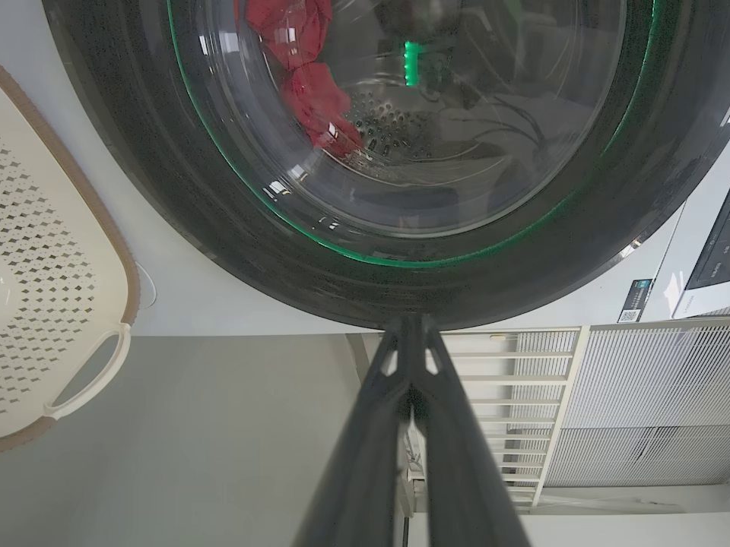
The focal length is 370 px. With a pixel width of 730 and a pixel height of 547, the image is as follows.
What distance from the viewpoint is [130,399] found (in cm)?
62.2

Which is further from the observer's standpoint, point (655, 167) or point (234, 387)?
point (234, 387)

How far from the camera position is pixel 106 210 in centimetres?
41.2

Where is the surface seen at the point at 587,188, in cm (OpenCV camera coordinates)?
(19.4, -7.5, 30.2)

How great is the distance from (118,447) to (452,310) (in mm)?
578

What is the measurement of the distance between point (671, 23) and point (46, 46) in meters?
0.490

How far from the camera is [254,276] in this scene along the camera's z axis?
37.8 cm

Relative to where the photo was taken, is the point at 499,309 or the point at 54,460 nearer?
the point at 499,309

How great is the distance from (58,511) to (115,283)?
1.094ft

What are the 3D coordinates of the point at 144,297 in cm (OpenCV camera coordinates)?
(-26.6, 3.0, 47.6)

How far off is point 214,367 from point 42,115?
1.954 feet

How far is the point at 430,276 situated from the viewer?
37.0 cm

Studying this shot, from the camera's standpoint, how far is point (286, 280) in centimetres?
38.1

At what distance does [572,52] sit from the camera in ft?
0.921

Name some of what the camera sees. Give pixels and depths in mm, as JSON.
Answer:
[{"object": "door", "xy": [153, 175], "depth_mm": 338}, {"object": "clothes", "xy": [312, 91], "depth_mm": 373}]

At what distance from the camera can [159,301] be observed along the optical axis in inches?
18.72

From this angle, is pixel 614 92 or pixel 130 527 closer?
pixel 614 92

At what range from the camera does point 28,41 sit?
338 mm
